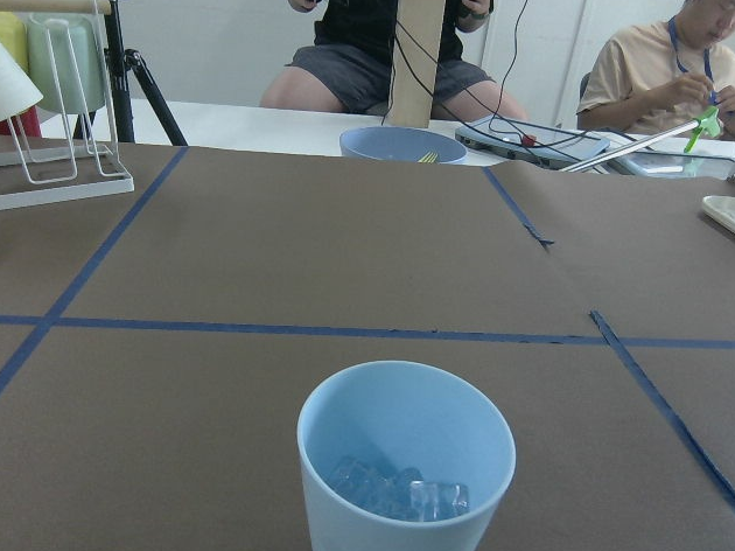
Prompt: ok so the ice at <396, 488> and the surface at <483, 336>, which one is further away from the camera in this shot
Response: The farther one is the surface at <483, 336>.

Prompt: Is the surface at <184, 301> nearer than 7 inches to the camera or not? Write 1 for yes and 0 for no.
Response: 0

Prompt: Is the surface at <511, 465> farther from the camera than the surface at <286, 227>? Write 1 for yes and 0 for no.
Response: 0

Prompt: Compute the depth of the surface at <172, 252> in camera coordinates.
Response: 18.3 inches or so.

